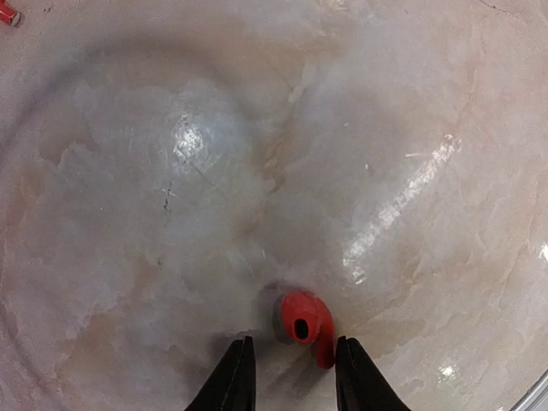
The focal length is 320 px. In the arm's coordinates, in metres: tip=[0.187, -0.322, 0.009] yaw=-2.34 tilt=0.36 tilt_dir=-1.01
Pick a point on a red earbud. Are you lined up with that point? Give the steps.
Red earbud: pixel (306, 318)
Spot straight below the gripper: (293, 346)
Offset right in the picture ≈ 0.004 m
Offset up in the picture ≈ 0.015 m
Picture right, in the arm's axes = (cos(yaw), sin(yaw)) = (cos(-2.34), sin(-2.34)) = (-0.696, -0.718)
Picture up, in the arm's axes = (-sin(yaw), cos(yaw)) = (0.718, -0.696)
Move = offset right · picture right + offset up · picture up = 0.004 · (-0.696, -0.718) + 0.015 · (0.718, -0.696) = (0.008, -0.013) m
Goal = tip + move = (0.187, -0.322) + (0.008, -0.013) = (0.195, -0.335) m
Length of the move = √(0.008² + (-0.013)²) = 0.015 m
Lined up (within 0.02 m)? 0.015 < 0.02, so yes
